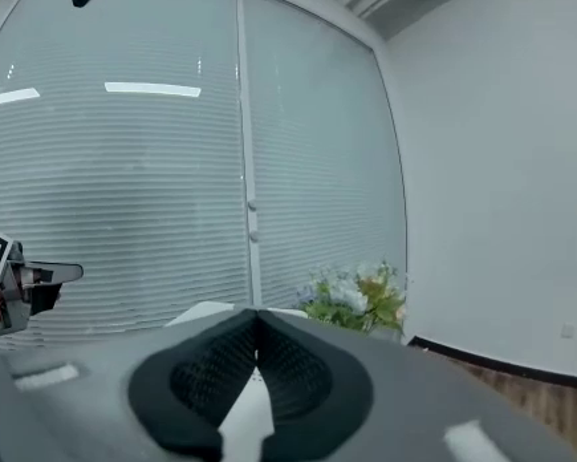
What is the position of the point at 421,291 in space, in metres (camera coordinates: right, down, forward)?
(0.941, 0.434, 1.311)

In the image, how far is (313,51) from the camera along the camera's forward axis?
87.4 centimetres

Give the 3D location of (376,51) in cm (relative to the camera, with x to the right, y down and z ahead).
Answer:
(79.0, -145.3, 125.8)

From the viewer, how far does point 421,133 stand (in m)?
1.276

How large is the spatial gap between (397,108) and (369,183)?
32.58 inches

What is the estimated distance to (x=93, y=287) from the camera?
1.376 ft

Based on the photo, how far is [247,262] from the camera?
68.9 centimetres

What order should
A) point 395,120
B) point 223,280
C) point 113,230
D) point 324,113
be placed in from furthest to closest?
point 395,120 → point 324,113 → point 223,280 → point 113,230

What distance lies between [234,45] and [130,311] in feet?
3.539

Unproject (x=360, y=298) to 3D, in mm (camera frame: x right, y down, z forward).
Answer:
(133, 124, 363)

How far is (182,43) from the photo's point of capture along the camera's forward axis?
19.97 inches

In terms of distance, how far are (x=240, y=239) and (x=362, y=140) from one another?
0.890 meters

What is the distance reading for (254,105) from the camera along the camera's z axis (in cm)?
68.4

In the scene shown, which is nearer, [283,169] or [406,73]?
[283,169]

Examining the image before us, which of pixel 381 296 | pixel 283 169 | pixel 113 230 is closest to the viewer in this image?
pixel 381 296

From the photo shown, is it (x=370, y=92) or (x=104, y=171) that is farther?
(x=370, y=92)

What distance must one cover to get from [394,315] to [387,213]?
3.058 ft

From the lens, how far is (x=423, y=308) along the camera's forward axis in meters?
1.299

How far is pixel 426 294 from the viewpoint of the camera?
1289 millimetres

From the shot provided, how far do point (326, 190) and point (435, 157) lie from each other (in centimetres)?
99.2

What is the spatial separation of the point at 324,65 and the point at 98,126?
1124 mm

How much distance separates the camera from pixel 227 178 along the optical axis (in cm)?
64.2
